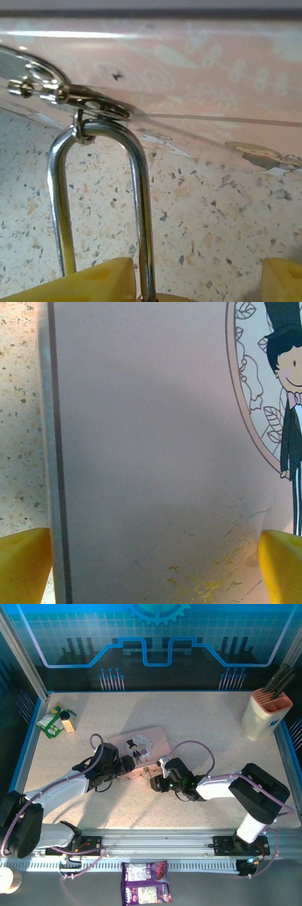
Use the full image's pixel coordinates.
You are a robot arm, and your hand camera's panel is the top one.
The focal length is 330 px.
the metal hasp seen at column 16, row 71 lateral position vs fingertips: left: 3.4 centimeters
